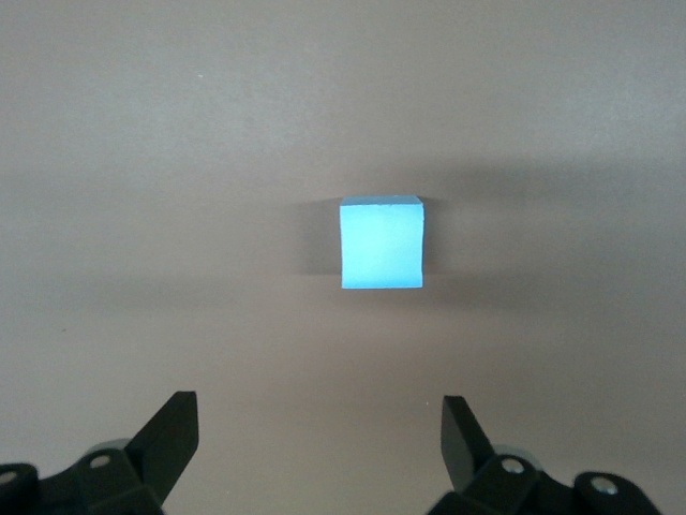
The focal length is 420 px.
| the spot at pixel 79,343 camera distance | 393 mm |
| est. distance the spot at pixel 264,443 to the spot at pixel 385,325 | 175 mm |
| camera proximity the spot at pixel 264,443 vs the spot at pixel 181,444 | the spot at pixel 181,444 |
